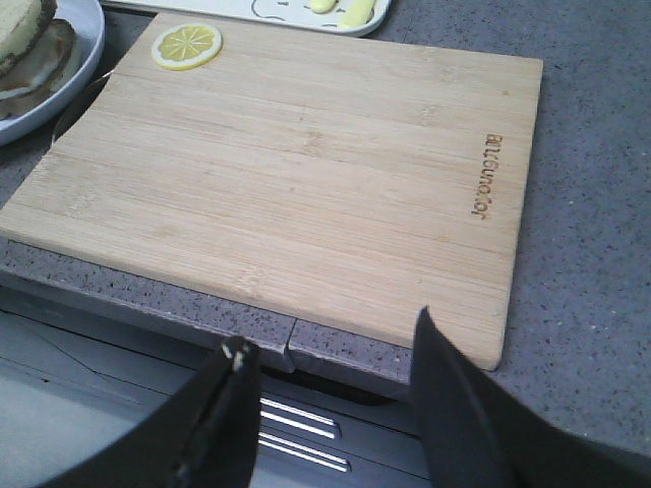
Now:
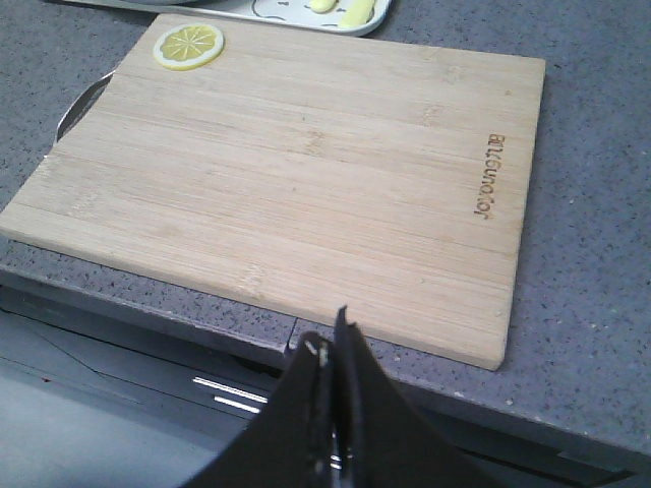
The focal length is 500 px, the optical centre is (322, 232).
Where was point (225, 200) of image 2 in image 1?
[223, 200]
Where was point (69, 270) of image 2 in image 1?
[68, 271]
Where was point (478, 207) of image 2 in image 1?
[475, 207]
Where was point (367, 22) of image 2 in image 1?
[367, 23]
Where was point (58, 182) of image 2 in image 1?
[56, 182]
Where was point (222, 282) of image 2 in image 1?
[219, 282]
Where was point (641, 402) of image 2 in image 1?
[640, 403]
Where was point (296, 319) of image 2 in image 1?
[295, 320]
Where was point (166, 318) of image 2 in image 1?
[165, 319]
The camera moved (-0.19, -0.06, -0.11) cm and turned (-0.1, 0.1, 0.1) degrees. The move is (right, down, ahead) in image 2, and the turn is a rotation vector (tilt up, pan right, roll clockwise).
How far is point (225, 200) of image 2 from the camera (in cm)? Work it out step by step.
Match in image 1: (223, 200)
Lens distortion: small
Corrected for the turn = (223, 200) rotated by (0.1, -0.1, -0.1) degrees = (222, 199)
Parallax in x = 222 - 225 = -3 px, too small to triangulate
Depth by eye ≈ 32.7 cm
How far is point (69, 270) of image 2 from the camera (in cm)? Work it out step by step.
Match in image 1: (68, 271)
Lens distortion: small
Corrected for the turn = (68, 271) rotated by (0.1, -0.1, -0.1) degrees = (67, 271)
Parallax in x = 67 - 69 = -2 px, too small to triangulate
Depth by eye ≈ 32.6 cm
